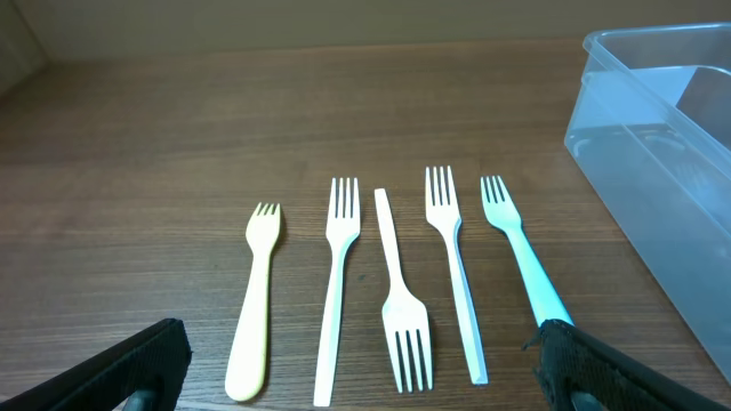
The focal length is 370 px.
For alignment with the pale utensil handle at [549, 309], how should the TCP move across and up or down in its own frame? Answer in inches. Move the gripper 4.6in to the right and 3.5in down.
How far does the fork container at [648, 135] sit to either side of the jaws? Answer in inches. Should be 7.3in to the right.
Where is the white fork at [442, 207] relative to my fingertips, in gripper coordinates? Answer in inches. The hand-frame displacement from the fingertips to the white fork at [442, 207] is 2.5in to the right, 2.4in down and 8.0in forward.
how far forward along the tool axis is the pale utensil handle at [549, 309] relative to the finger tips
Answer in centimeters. Approximately 11.0cm.
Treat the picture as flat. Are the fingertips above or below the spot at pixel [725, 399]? In the picture, the fingertips are above the spot at pixel [725, 399].
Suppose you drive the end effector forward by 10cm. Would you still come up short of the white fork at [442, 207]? Yes
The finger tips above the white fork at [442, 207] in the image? No.
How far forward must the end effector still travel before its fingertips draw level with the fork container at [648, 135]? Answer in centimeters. The fork container at [648, 135]: 16.7cm.
